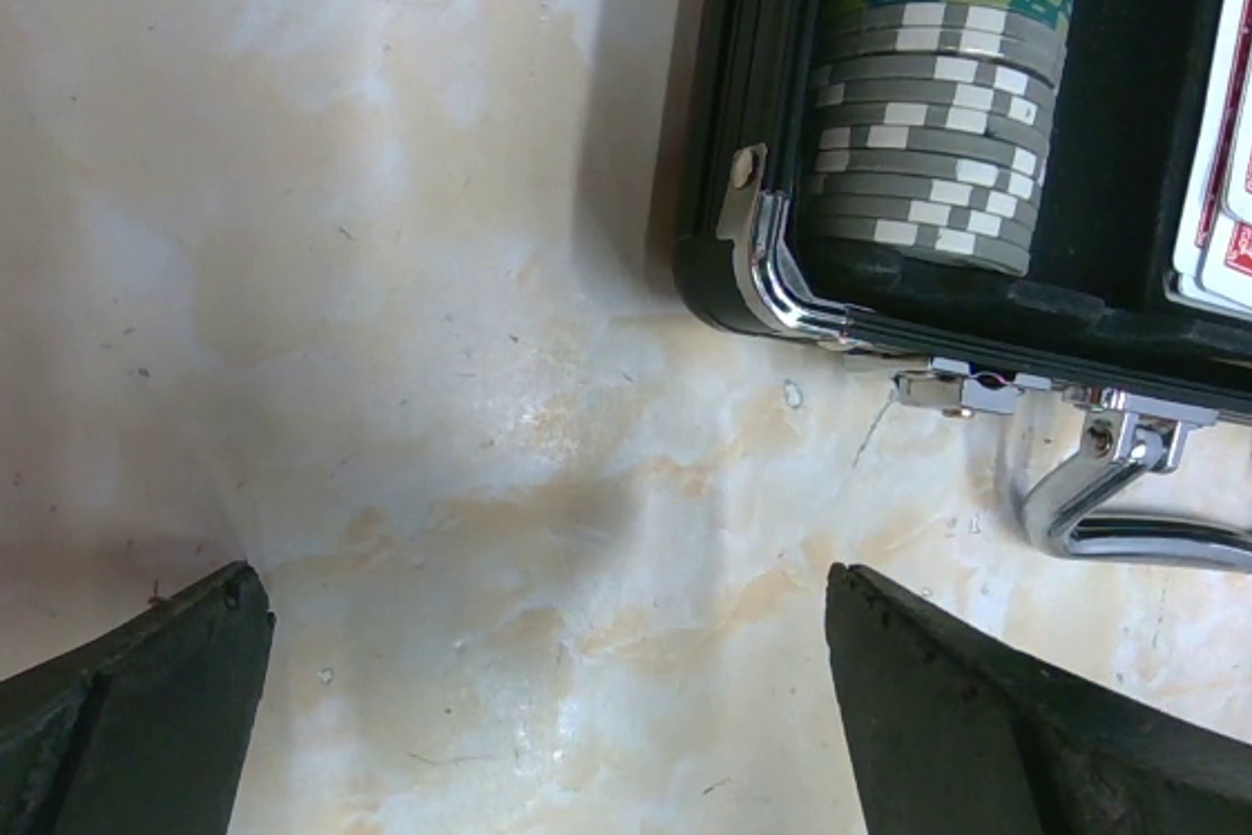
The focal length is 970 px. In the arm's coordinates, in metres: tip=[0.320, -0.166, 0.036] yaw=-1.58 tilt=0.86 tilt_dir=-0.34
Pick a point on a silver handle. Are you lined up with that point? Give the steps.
Silver handle: pixel (1130, 440)
Where the gripper would land if lowered straight down: (498, 565)
Gap right in the image ≈ 0.118 m
Gap up in the image ≈ 0.022 m
Image right, in the arm's axes = (cos(yaw), sin(yaw)) = (cos(-1.58), sin(-1.58)) = (-0.009, -1.000)
Image up, in the arm's axes = (-sin(yaw), cos(yaw)) = (1.000, -0.009)
Move = gap right × image right + gap up × image up = 0.118 × (-0.009, -1.000) + 0.022 × (1.000, -0.009) = (0.021, -0.118) m
New position = tip + move = (0.320, -0.166) + (0.021, -0.118) = (0.341, -0.284) m
Length of the move = √(0.021² + (-0.118)²) = 0.120 m
Lined up (within 0.02 m)? 0.120 ≥ 0.02, so no
